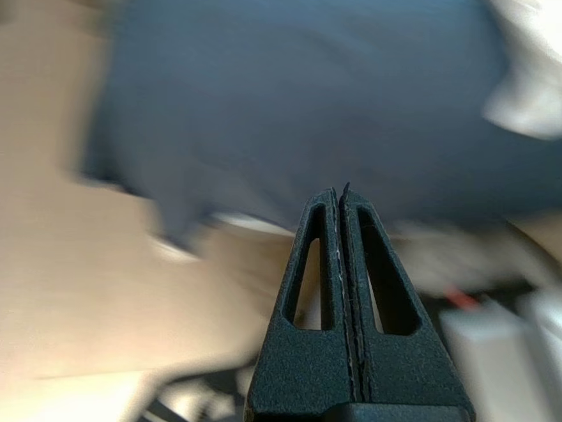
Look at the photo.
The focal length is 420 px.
**Could you tell me how far apart the point at (x=89, y=300) and the point at (x=151, y=361) really are?**
~15.4 cm.

**Could you tell me how far apart the point at (x=290, y=89) and the point at (x=17, y=280) really are?**
~66.9 cm.

**Could you tell me how far apart the point at (x=345, y=157) and the point at (x=105, y=397) really are?**
~68.8 cm.

**What's the camera depth reading for the point at (x=17, y=280)?**
~75.3 cm.

